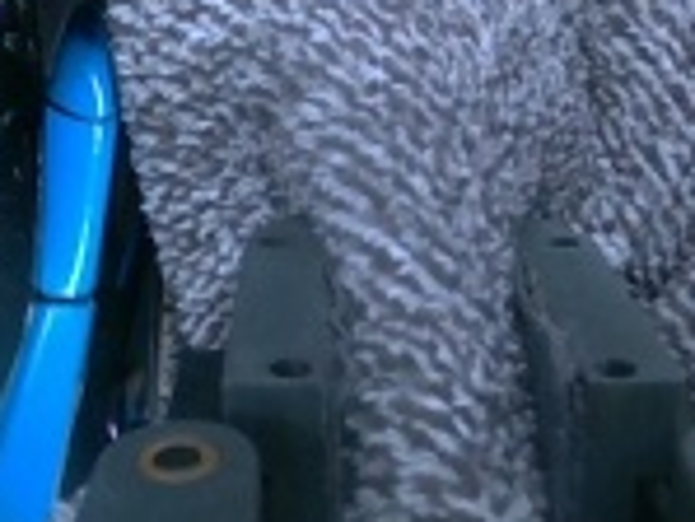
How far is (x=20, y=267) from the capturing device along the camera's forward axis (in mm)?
111

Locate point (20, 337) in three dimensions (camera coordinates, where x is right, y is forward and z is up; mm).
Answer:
(-35, 109, -8)

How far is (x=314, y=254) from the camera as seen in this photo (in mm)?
84

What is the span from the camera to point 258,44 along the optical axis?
93mm

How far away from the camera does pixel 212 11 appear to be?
9.4cm

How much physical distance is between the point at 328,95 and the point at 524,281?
0.024m

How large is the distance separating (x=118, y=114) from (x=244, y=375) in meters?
0.061

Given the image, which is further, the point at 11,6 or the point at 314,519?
the point at 11,6

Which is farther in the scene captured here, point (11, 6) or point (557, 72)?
point (11, 6)

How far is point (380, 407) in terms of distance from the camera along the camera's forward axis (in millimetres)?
78

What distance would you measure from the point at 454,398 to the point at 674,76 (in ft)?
0.132

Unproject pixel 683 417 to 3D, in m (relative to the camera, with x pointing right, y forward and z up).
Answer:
(0.024, 0.073, -0.011)

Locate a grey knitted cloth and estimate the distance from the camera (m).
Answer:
(506, 72), 0.093 m

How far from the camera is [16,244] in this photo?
11.1 cm

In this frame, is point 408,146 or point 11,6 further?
point 11,6

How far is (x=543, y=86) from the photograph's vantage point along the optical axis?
9.5 cm

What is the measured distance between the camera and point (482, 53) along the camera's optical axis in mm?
93

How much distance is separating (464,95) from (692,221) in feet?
0.080
